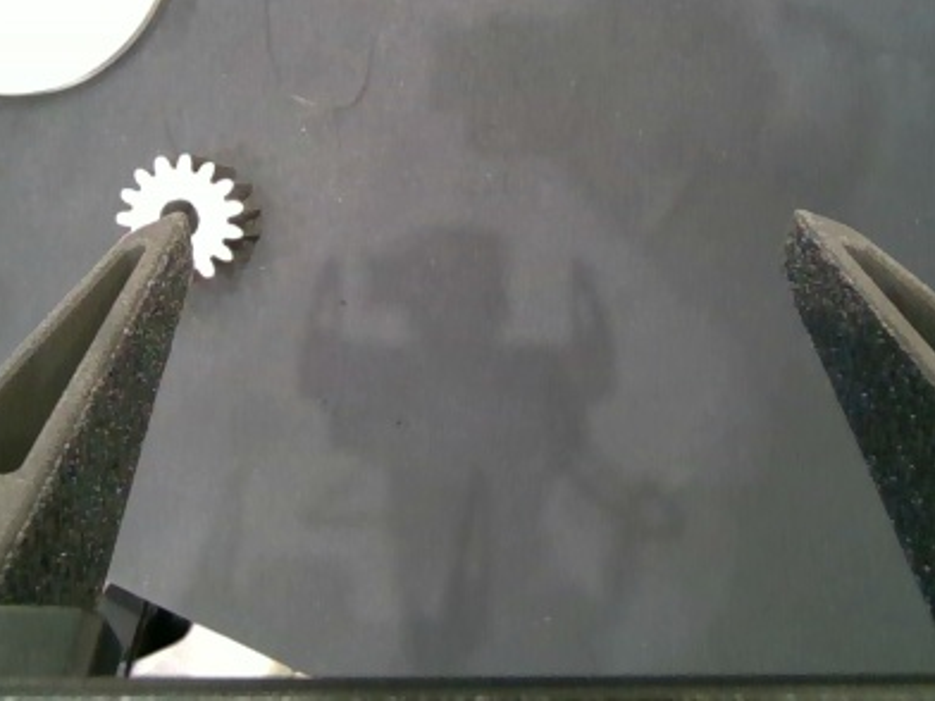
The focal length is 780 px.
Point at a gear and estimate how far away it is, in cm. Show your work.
Location: (192, 187)
Endpoints: (137, 173), (252, 246)
Apparent span = √((252 - 137)² + (246 - 173)²) = 136 px
True span ≈ 5.6 cm
Distance from the camera = focal length × true span / apparent span = 780 × 5.6 / 136 = 32.1 cm
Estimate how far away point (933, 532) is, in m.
0.089
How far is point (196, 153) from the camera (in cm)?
33.0
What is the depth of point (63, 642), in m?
0.063
